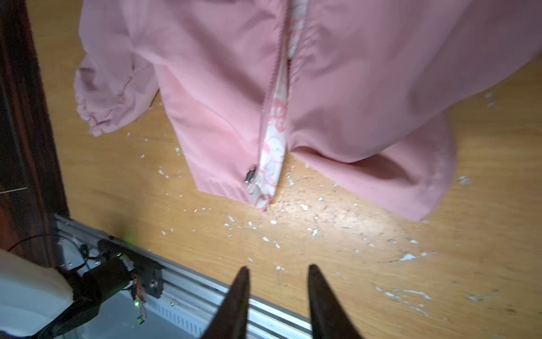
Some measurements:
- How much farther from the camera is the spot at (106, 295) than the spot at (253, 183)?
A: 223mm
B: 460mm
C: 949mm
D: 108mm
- D
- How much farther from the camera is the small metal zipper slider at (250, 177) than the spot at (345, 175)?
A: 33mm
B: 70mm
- B
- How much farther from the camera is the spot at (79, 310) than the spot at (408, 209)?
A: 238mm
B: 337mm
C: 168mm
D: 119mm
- D
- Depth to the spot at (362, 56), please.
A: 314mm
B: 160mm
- B
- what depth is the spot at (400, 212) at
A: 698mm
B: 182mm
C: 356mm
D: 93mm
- B
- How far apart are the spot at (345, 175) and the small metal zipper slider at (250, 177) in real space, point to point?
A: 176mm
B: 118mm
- B
